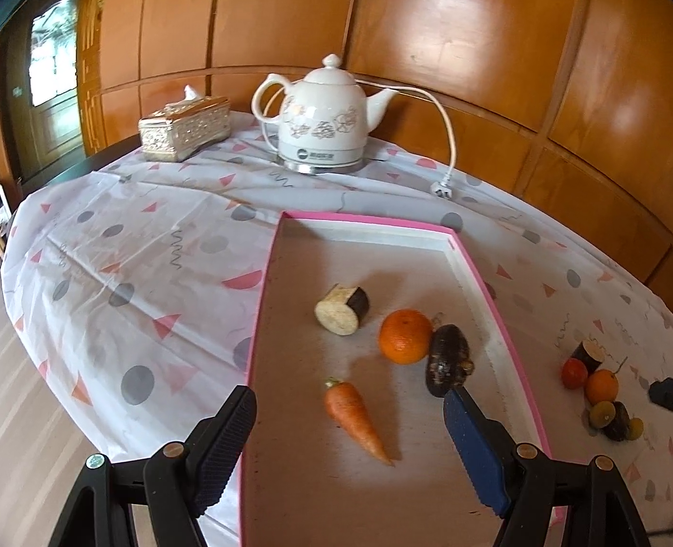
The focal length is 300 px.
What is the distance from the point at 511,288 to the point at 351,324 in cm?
21.5

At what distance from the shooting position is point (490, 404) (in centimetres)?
18.2

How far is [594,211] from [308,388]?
577 millimetres

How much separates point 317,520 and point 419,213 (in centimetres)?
34.2

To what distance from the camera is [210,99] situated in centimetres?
48.4

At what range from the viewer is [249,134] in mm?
561

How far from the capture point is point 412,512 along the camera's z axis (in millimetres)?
124

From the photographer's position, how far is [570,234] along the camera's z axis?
420 millimetres

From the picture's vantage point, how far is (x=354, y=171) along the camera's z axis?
470 mm

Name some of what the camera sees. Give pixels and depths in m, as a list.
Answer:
- pink-rimmed tray (493, 310): 0.220 m
- carrot (354, 418): 0.153 m
- white kettle (325, 123): 0.392 m
- dark purple root (447, 358): 0.169 m
- gold tissue box (186, 127): 0.444 m

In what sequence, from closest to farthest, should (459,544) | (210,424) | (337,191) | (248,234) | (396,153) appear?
(210,424)
(459,544)
(248,234)
(337,191)
(396,153)

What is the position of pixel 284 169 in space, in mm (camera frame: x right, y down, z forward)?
(-81, -163, 439)

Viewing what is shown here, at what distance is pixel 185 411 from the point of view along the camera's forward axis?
15.7cm

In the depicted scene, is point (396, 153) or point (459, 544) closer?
point (459, 544)

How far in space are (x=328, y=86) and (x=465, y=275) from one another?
331mm

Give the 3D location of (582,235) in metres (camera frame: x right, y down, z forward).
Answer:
(0.470, -0.091, 0.424)

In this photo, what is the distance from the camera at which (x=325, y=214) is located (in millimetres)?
298
